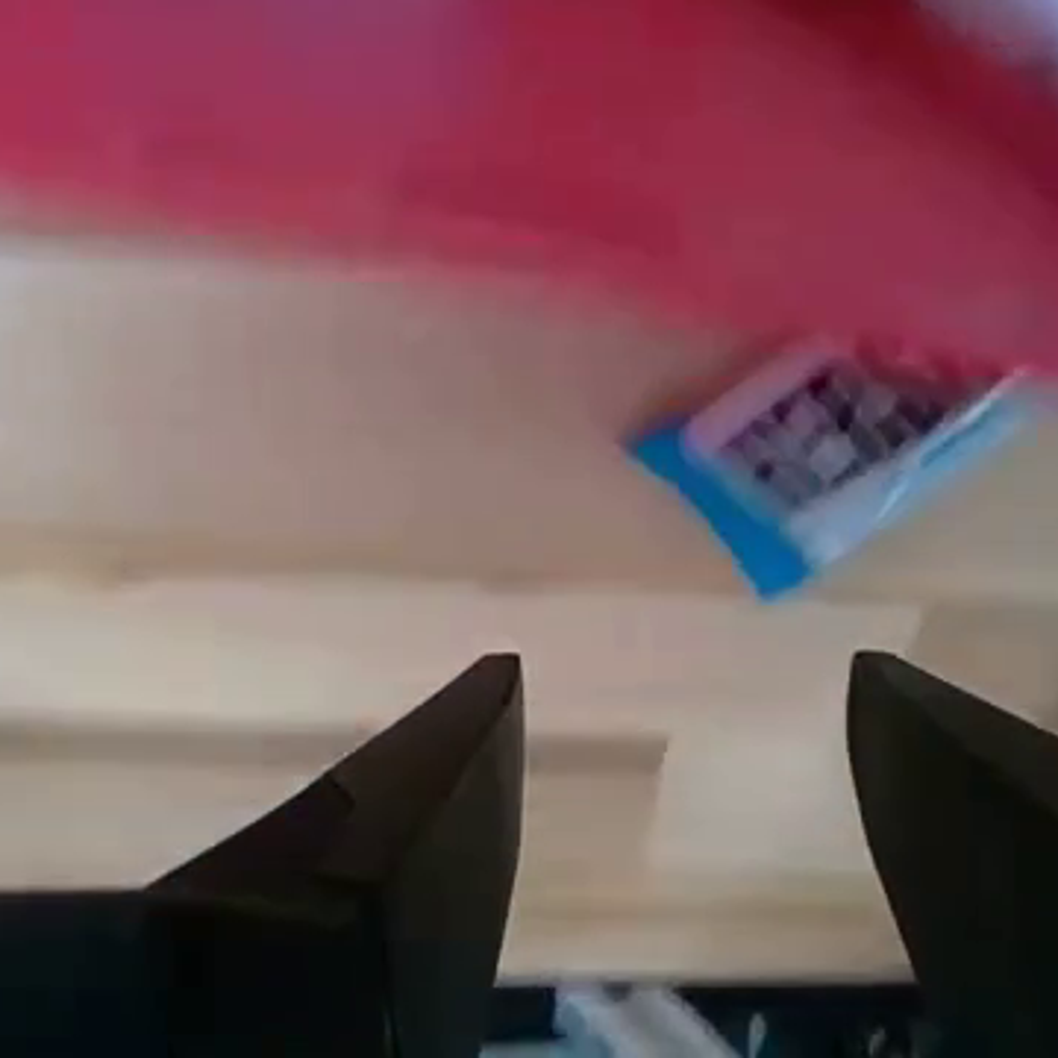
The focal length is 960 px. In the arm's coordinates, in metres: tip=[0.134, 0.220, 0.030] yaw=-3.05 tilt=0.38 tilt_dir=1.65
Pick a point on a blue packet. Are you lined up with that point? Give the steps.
Blue packet: pixel (821, 451)
Where the gripper would land: (686, 499)
Offset right in the image: about 0.018 m
Offset up in the image: about 0.009 m
Image right, in the arm's axes = (cos(yaw), sin(yaw)) = (cos(-3.05), sin(-3.05)) = (-0.996, -0.091)
Image up, in the arm's axes = (-sin(yaw), cos(yaw)) = (0.091, -0.996)
Move = offset right * image right + offset up * image up = 0.018 * (-0.996, -0.091) + 0.009 * (0.091, -0.996) = (-0.017, -0.011) m
Goal = tip + move = (0.134, 0.220) + (-0.017, -0.011) = (0.117, 0.209) m
Length of the move = sqrt((-0.017)^2 + (-0.011)^2) = 0.02025 m
Lined up (within 0.02 m)? 0.02025 >= 0.02, so no
